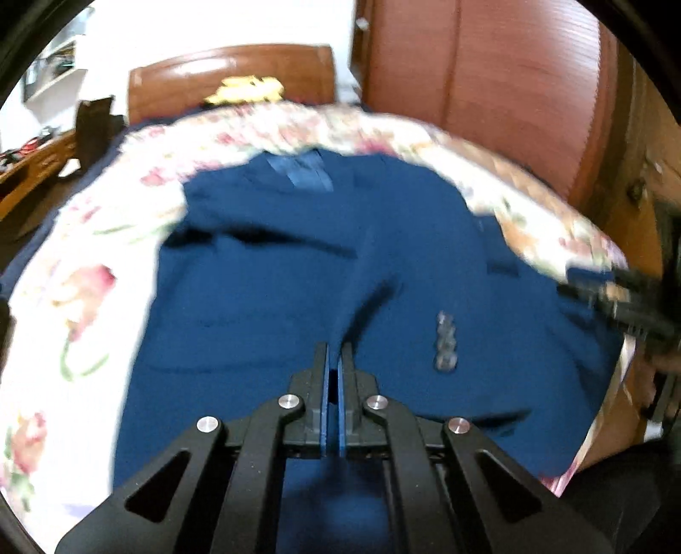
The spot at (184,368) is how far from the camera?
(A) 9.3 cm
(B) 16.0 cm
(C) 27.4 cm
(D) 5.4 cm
(B)
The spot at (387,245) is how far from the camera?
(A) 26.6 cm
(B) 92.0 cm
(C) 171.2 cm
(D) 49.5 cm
(A)
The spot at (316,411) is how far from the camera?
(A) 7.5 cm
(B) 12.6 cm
(A)
